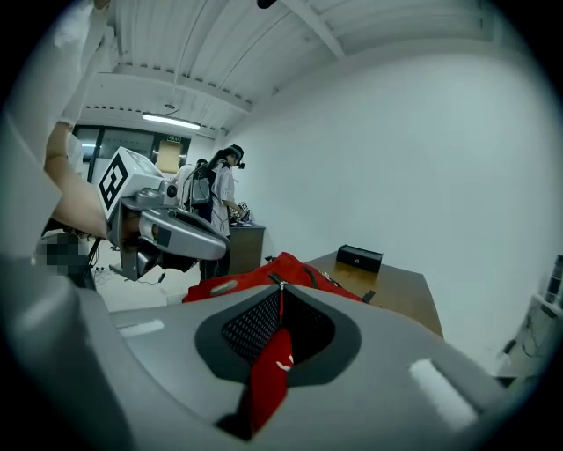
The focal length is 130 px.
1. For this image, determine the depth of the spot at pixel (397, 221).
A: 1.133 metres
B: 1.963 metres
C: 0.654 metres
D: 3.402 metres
C
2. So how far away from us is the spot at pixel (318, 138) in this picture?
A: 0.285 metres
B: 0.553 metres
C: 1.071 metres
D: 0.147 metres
C
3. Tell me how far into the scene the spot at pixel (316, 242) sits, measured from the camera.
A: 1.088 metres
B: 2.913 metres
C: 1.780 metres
A
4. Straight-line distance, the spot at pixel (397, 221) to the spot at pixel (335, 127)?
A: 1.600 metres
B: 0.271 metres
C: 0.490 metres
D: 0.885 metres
D
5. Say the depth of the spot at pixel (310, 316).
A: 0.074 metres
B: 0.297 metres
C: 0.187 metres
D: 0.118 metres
A
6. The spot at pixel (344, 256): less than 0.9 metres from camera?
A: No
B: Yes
B
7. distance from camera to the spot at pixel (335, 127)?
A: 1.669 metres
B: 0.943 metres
B
